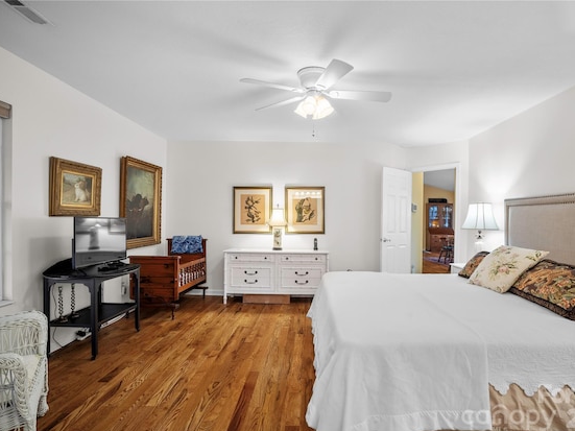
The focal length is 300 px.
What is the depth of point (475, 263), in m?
3.028
